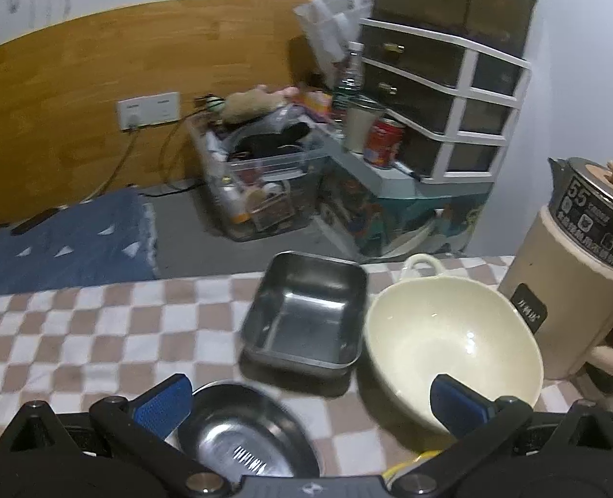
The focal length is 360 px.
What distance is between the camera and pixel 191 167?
1029 millimetres

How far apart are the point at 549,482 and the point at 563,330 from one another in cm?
32.6

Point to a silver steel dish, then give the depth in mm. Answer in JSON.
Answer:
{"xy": [249, 429], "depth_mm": 260}

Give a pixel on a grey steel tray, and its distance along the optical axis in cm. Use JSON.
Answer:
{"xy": [307, 313], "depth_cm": 38.4}

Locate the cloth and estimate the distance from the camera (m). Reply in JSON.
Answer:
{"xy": [70, 328], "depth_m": 0.336}

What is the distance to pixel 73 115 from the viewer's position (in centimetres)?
79.1

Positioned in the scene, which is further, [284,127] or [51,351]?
[284,127]

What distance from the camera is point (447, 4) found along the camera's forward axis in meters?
0.506

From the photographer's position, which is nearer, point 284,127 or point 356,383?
point 356,383

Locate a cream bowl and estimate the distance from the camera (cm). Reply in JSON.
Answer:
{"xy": [453, 332], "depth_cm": 35.2}

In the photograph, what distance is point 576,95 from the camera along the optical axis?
1.635 ft

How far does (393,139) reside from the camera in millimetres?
659

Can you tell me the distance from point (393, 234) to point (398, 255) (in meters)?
0.066

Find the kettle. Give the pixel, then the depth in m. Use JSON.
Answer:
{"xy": [593, 270], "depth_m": 0.249}

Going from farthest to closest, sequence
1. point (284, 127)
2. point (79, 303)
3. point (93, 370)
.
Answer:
point (284, 127)
point (79, 303)
point (93, 370)

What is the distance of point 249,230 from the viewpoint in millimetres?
808

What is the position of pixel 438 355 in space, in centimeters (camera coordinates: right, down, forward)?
(13.5, 10.6, 34.0)

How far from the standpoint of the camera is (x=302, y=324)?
1.218 ft

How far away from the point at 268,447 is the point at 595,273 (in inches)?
12.62

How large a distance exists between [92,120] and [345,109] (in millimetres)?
671

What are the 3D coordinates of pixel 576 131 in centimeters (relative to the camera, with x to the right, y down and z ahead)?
(50.5, -24.5, 52.2)

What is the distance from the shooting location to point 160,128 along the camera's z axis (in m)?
0.928
